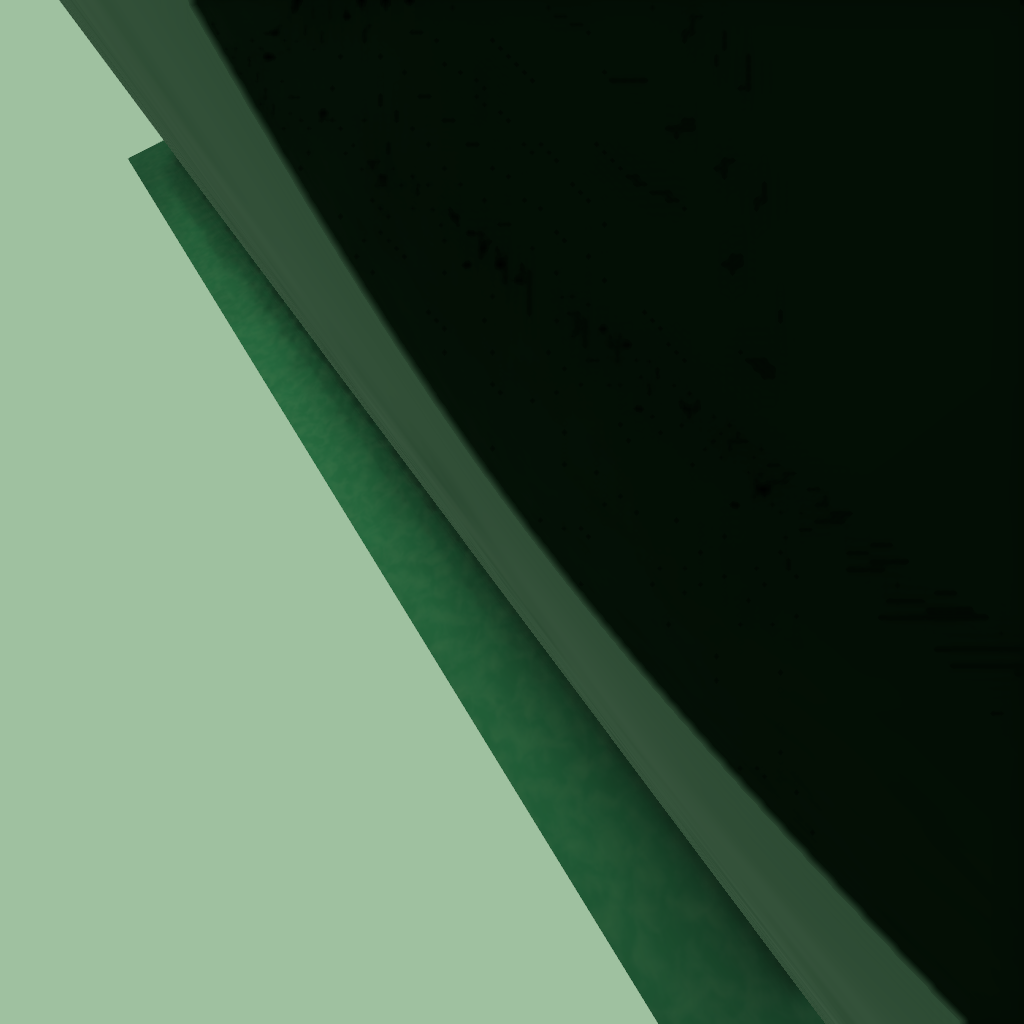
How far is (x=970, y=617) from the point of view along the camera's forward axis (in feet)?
0.237

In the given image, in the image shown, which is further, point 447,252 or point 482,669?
point 482,669

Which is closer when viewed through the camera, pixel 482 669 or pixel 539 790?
pixel 539 790

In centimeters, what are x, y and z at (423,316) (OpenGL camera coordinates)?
(-5.4, 12.0, -25.2)

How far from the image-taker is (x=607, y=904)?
0.820 meters

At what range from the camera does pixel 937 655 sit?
0.083 meters

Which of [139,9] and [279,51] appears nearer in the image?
[139,9]

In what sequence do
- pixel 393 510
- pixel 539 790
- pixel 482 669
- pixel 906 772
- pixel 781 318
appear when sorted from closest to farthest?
1. pixel 781 318
2. pixel 906 772
3. pixel 539 790
4. pixel 482 669
5. pixel 393 510

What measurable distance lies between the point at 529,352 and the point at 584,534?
0.130 metres

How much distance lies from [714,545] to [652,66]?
113 mm

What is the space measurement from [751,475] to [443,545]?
1120 mm

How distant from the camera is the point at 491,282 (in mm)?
146

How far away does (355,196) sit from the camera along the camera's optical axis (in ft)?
0.709

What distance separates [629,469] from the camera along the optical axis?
0.147 metres

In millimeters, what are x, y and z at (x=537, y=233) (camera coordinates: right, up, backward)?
(7, 72, -107)

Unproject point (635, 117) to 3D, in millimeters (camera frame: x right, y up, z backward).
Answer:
(20, 64, -66)

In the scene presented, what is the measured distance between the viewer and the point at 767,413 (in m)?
0.081

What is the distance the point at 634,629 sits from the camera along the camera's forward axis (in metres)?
0.307

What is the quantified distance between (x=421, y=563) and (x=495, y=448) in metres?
0.907

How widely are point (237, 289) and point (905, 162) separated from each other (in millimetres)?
2365

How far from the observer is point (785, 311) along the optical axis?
0.066m

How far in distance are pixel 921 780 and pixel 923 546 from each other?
0.309 ft

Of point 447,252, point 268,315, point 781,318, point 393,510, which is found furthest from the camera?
point 268,315
